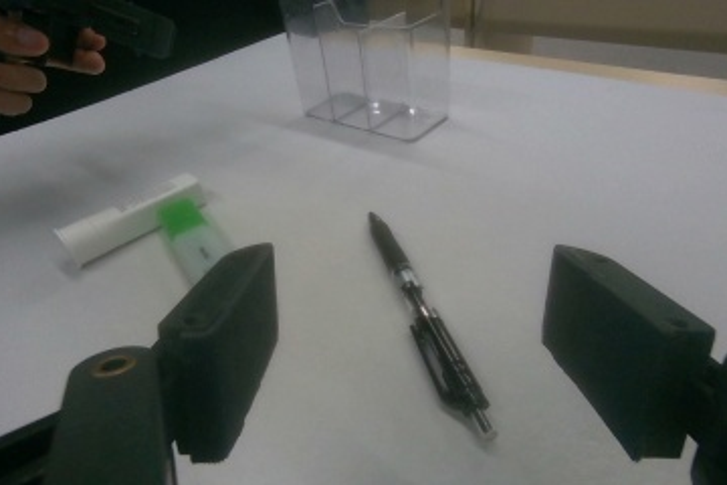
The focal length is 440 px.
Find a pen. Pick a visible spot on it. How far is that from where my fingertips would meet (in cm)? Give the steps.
Where the fingertips would meet: pixel (405, 268), depth ≈ 11.2 cm
Pen: pixel (429, 324), depth ≈ 19.6 cm
Ahead = object depth − fingertip depth = 19.6 − 11.2 = 8.4 cm
Right of the fingertips ≈ 1.7 cm
Down from the fingertips ≈ 3.0 cm
Total distance = √(ahead² + right² + down²) = √(8.4² + 1.7² + 3.0²) = 9.1 cm
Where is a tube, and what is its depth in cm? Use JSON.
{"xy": [126, 229], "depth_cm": 27.2}
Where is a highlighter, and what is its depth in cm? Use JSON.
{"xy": [190, 237], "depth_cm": 25.3}
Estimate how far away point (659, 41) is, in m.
1.46
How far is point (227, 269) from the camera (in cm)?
8.7
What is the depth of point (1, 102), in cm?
29.3
